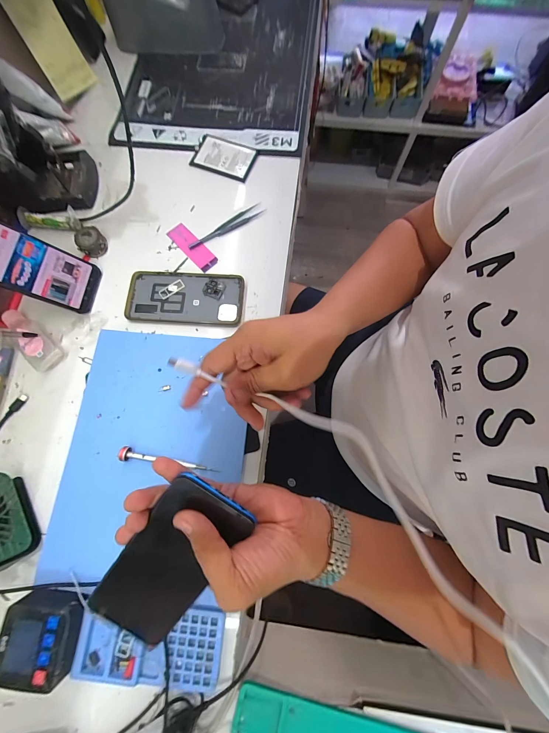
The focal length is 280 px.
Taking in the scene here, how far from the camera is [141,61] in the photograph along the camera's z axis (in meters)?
0.58

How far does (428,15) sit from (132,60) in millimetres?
1125

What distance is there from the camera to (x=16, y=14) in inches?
19.11

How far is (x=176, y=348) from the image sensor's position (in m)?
0.38

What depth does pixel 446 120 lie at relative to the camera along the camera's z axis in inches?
43.44

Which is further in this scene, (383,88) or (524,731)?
(383,88)

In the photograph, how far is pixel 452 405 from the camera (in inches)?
9.21

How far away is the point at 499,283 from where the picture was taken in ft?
0.66

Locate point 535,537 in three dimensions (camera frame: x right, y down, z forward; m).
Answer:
(0.157, 0.103, 0.166)

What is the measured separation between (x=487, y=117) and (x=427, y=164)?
23.3 cm

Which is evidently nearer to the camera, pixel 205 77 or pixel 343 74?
pixel 205 77

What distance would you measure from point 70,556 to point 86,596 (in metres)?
0.05

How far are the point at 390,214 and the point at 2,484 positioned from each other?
5.368ft

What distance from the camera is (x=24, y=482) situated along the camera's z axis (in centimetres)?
34.9

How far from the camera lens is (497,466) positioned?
186 millimetres

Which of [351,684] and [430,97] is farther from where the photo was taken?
[430,97]

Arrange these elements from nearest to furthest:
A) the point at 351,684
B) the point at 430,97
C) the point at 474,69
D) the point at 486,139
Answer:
the point at 486,139 → the point at 351,684 → the point at 430,97 → the point at 474,69

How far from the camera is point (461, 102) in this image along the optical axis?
3.507ft

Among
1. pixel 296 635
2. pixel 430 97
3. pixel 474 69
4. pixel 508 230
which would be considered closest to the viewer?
pixel 508 230

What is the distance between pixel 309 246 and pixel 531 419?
4.156 feet

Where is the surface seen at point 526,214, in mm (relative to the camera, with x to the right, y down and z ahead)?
(173, -104, 189)

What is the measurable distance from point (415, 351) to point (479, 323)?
0.09 m

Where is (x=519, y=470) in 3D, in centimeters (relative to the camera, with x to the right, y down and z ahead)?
(15.4, 6.5, 17.4)
